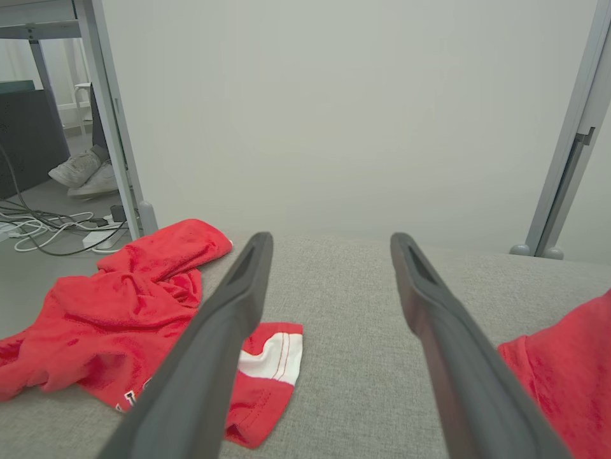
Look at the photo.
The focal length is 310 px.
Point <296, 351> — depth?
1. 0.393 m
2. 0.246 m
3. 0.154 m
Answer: 2.
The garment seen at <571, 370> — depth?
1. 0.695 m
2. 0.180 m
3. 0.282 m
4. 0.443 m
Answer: 2.
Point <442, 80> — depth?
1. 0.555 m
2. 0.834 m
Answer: 1.
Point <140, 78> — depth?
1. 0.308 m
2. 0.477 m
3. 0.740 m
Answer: 3.
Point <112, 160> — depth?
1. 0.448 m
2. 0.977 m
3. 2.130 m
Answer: 2.
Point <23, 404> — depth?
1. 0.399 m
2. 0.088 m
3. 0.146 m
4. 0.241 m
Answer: 4.
